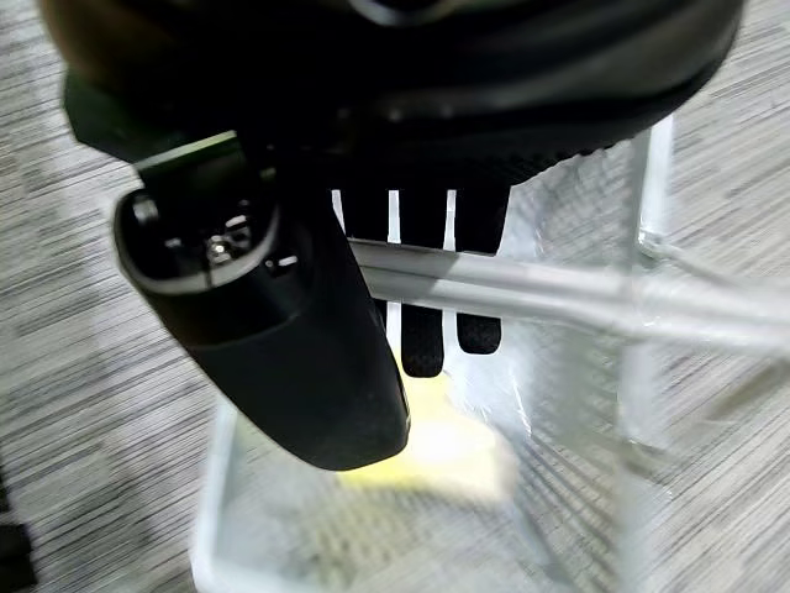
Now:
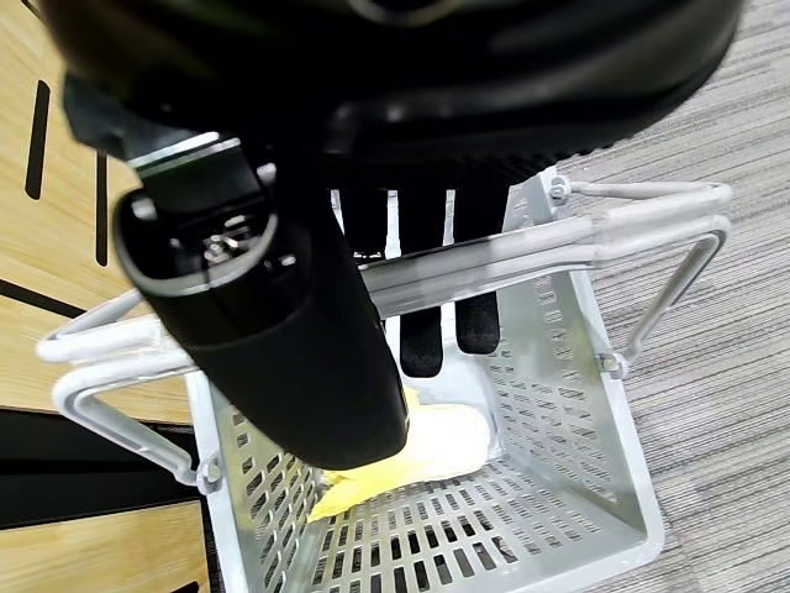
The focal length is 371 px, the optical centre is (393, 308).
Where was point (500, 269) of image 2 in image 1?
moved
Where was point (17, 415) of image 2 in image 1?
out of view
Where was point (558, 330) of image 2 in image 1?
hidden
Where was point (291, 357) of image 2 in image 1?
on the gripper
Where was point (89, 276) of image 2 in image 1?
out of view
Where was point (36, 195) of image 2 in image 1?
out of view
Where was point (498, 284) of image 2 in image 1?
moved
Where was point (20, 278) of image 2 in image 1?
out of view
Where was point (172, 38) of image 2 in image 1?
on the gripper
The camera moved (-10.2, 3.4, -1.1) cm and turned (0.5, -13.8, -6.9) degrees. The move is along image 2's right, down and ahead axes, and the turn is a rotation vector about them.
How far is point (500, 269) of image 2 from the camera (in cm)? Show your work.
Match in image 1: it moved, so can't triangulate
Depth by eye ~ 10.8 cm
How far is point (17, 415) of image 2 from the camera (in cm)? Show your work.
Match in image 1: out of view, so can't triangulate
Depth by eye ~ 33.0 cm
